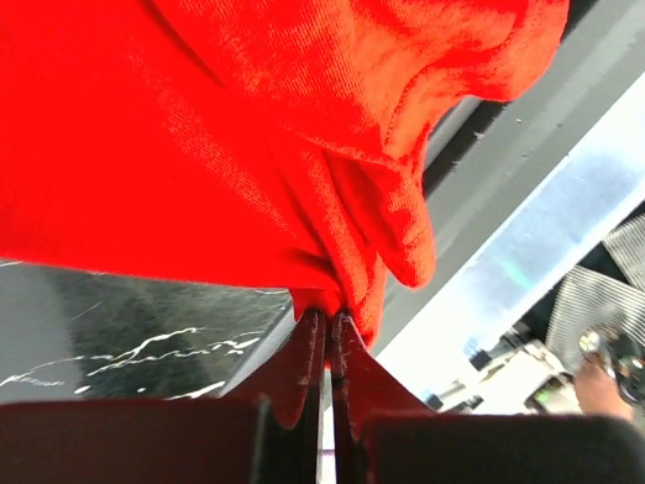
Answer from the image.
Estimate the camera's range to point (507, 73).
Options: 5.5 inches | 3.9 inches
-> 5.5 inches
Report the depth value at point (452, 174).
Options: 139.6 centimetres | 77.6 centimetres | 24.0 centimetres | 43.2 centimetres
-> 24.0 centimetres
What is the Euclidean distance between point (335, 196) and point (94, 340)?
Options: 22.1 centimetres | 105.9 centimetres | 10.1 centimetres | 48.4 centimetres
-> 10.1 centimetres
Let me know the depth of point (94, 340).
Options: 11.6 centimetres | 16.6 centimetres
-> 16.6 centimetres
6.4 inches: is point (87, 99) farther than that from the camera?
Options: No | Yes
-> No
